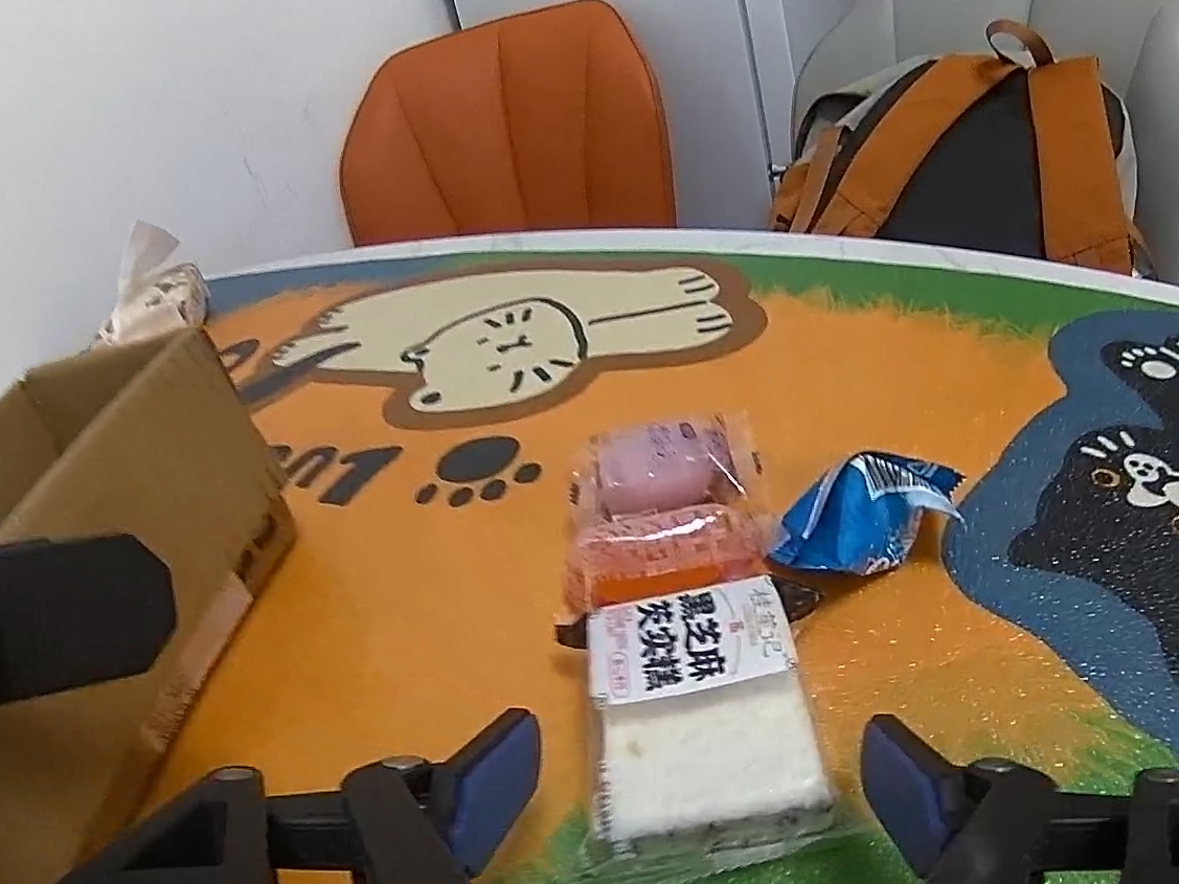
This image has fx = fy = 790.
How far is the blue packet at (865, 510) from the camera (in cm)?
23.1
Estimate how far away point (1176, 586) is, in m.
0.203
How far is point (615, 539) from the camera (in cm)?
22.5
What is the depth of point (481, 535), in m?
0.276
